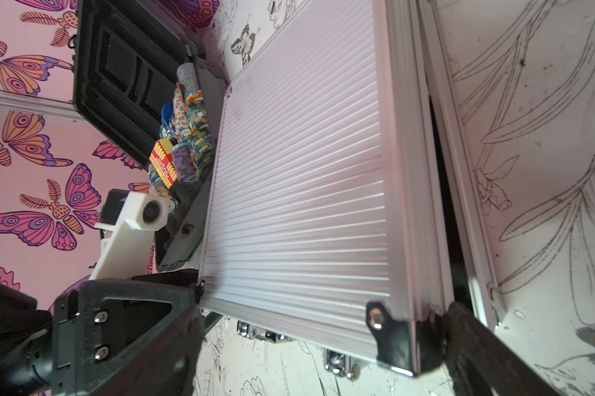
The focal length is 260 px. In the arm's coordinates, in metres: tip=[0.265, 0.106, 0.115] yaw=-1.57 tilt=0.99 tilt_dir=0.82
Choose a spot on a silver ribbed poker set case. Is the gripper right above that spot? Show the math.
Silver ribbed poker set case: pixel (327, 260)
Spot straight below the gripper: (358, 308)
Offset right in the image ~ -0.021 m
Offset up in the image ~ 0.015 m
Image right, in the arm's axes = (cos(yaw), sin(yaw)) = (cos(-1.57), sin(-1.57)) = (0.001, -1.000)
Image up, in the arm's axes = (-sin(yaw), cos(yaw)) = (1.000, 0.001)
Move = offset right * image right + offset up * image up = -0.021 * (0.001, -1.000) + 0.015 * (1.000, 0.001) = (0.015, 0.021) m
New position = tip + move = (0.265, 0.106) + (0.015, 0.021) = (0.280, 0.127) m
Distance to move = sqrt(0.015**2 + 0.021**2) = 0.026 m
Lined up (within 0.02 m)? 0.026 >= 0.02, so no
